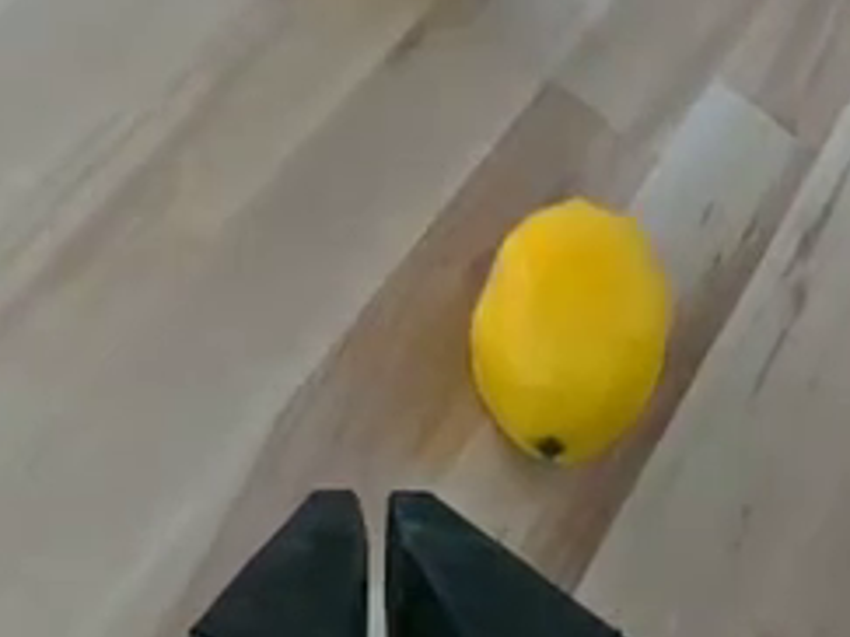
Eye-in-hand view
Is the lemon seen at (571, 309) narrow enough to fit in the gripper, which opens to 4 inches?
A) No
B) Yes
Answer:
B
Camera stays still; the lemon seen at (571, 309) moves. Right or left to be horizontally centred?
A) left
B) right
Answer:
A
